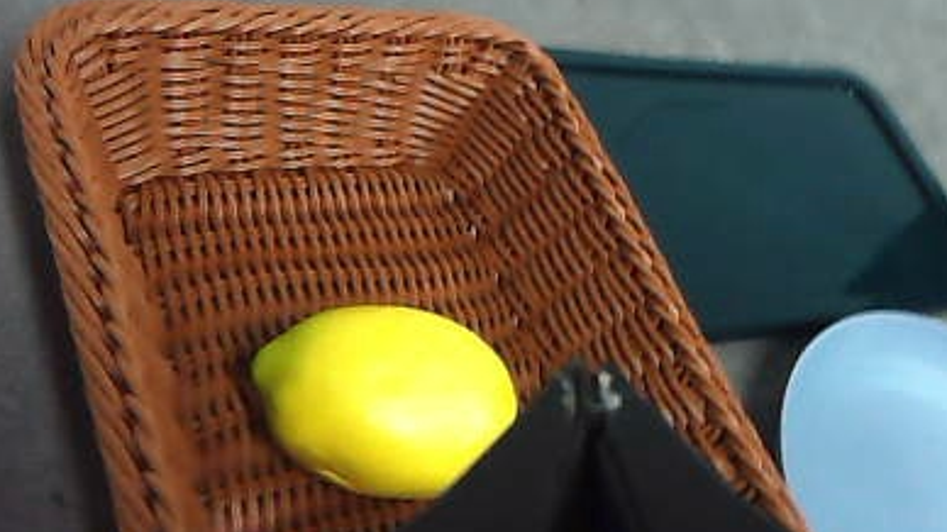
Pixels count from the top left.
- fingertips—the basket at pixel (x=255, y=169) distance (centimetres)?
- Around 30 centimetres.
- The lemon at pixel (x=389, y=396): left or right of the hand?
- Left.
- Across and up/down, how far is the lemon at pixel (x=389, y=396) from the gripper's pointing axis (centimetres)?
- 6 centimetres to the left, 10 centimetres down.
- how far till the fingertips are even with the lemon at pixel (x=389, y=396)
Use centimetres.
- Around 16 centimetres.
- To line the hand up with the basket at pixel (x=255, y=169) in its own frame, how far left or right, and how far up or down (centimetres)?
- 12 centimetres to the left, 7 centimetres down.
